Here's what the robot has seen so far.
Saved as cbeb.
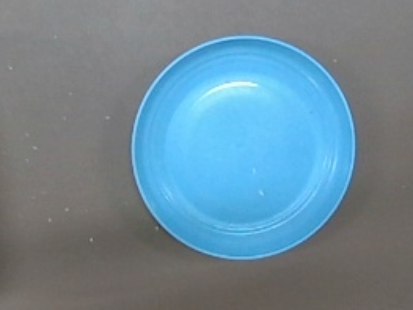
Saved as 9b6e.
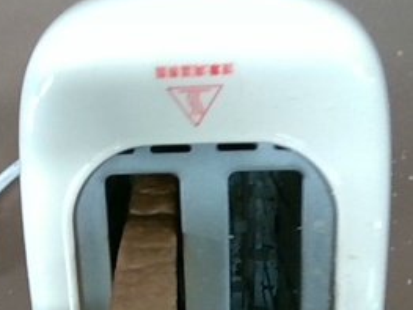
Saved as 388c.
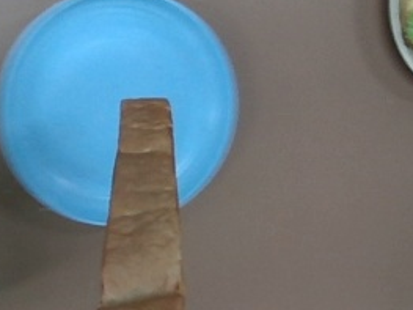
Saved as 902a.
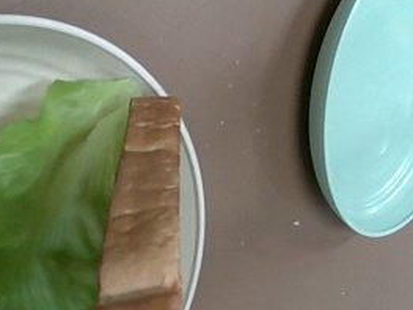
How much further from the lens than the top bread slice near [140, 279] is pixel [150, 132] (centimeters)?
approximately 6cm

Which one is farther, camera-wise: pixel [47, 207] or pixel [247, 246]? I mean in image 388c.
pixel [247, 246]

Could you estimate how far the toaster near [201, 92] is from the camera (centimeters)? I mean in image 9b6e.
approximately 19cm

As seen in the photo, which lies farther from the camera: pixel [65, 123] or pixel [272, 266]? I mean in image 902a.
pixel [272, 266]

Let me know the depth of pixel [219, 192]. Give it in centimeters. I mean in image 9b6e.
approximately 21cm

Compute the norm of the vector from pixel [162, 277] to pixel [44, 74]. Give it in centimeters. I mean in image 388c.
approximately 38cm

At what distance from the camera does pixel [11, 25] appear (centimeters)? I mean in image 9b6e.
approximately 34cm

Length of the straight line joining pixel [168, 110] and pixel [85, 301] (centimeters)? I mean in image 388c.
approximately 40cm

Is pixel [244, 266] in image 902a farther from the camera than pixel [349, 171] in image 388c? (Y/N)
N

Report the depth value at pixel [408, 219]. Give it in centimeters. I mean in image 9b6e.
approximately 38cm

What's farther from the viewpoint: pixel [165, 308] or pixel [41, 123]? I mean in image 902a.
pixel [41, 123]

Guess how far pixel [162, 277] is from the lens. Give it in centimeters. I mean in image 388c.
approximately 14cm

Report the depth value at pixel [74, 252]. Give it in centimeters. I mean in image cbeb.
approximately 57cm

